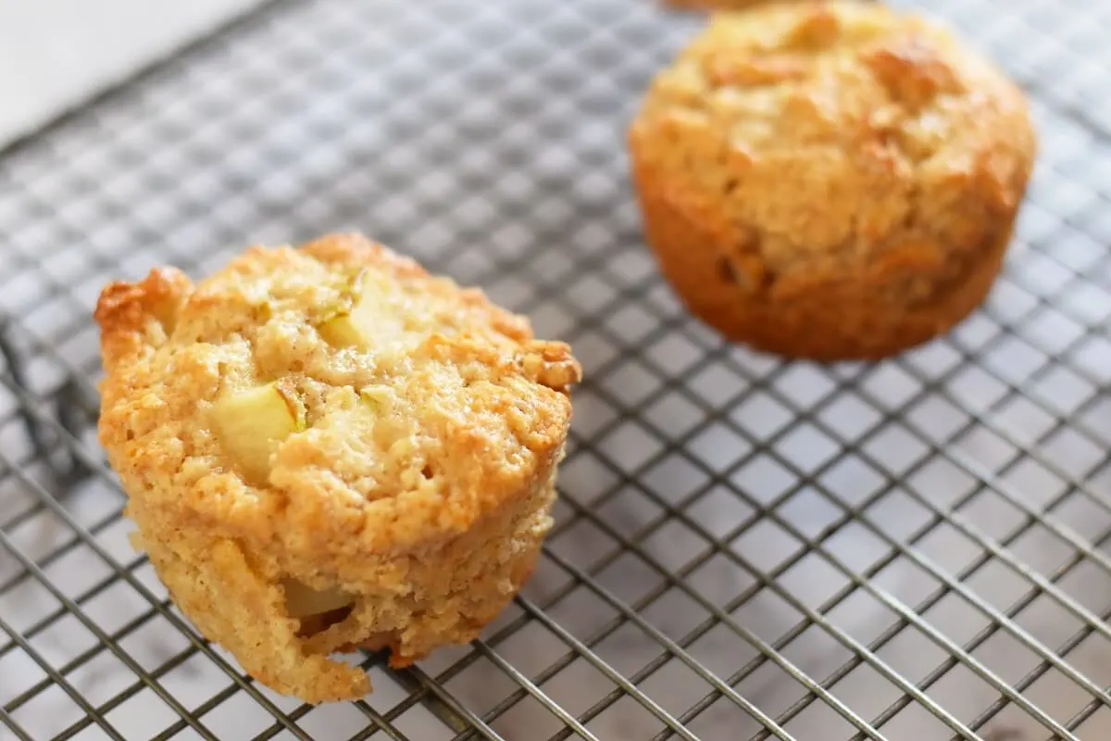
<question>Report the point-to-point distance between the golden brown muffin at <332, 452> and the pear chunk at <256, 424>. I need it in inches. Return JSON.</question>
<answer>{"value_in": 0.5}</answer>
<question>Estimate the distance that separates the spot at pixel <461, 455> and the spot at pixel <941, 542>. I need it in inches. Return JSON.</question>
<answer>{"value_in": 4.1}</answer>
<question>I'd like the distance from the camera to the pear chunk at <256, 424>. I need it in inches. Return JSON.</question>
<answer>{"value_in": 10.9}</answer>
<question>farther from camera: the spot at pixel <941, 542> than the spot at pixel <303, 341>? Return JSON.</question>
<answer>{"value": true}</answer>
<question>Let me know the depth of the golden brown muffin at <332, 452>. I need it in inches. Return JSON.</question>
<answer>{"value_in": 10.7}</answer>
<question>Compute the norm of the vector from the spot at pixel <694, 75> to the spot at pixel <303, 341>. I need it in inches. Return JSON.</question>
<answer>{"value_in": 4.1}</answer>
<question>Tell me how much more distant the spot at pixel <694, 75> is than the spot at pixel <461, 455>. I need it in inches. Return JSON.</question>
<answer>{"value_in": 3.1}</answer>
